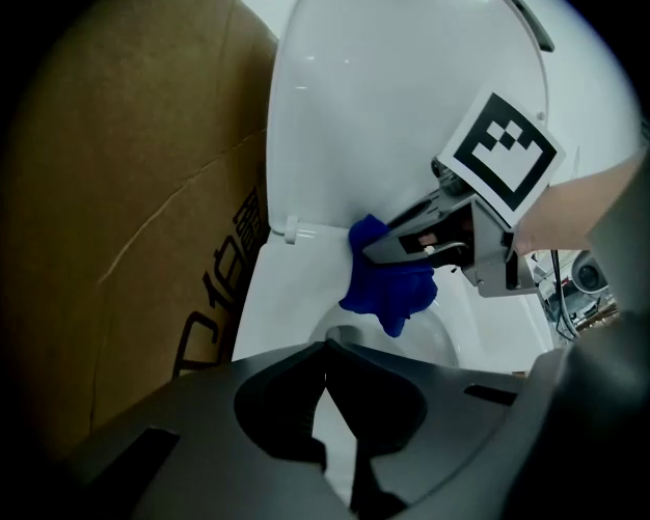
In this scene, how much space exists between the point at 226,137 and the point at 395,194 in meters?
0.195

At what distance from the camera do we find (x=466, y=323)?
0.198 metres

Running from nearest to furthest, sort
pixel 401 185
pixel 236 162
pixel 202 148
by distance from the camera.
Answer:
pixel 202 148, pixel 236 162, pixel 401 185

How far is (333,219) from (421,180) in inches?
4.82

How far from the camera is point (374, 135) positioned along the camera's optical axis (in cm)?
13.2

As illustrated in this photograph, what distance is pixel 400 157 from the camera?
0.147 metres

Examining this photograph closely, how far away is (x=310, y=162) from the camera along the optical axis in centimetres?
15.1

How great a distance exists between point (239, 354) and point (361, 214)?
211 mm

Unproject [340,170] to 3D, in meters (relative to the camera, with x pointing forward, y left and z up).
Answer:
(0.160, -0.016, 0.099)

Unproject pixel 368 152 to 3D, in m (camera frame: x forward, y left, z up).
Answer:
(0.145, -0.045, 0.114)

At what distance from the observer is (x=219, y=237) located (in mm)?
148

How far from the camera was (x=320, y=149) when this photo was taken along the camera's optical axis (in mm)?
142

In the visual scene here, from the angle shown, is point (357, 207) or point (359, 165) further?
point (357, 207)

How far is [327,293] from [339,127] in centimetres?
17.2

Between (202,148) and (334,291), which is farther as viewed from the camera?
(334,291)

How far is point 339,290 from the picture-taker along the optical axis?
177mm

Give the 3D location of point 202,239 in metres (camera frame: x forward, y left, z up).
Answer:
(0.123, 0.111, 0.020)

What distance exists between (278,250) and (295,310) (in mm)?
73

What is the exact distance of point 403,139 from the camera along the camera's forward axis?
0.436ft

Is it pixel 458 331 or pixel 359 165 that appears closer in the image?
pixel 359 165

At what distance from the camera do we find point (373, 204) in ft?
0.635

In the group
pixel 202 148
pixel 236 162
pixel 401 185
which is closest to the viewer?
pixel 202 148

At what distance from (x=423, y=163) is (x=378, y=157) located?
0.183 ft
